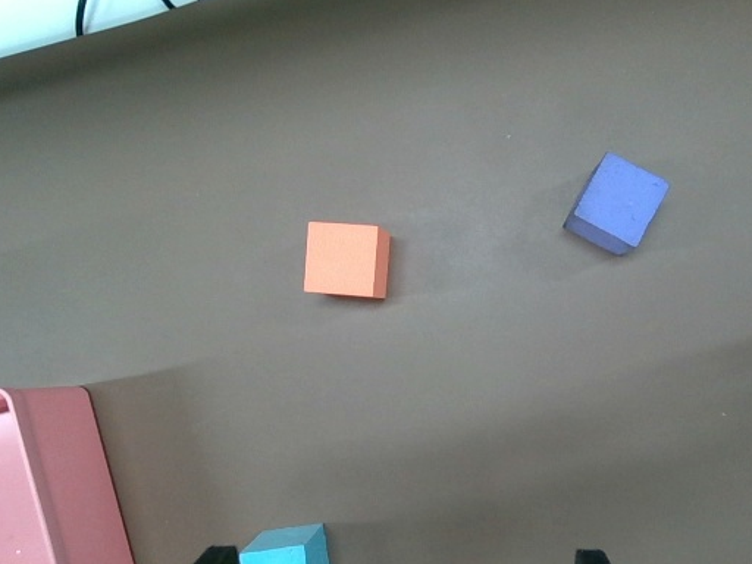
Rotate this picture by 180°. Which side is the orange cube near x=345, y=262 on relative to the purple cube near x=616, y=203, left or right? right
Rotate this picture by 180°. Which side is the purple cube near x=616, y=203 on relative to the orange cube near x=345, y=262, left or right? left
To blur out the part of the pink tray near x=44, y=517 for privacy, which half of the image should I blur, left or right? left
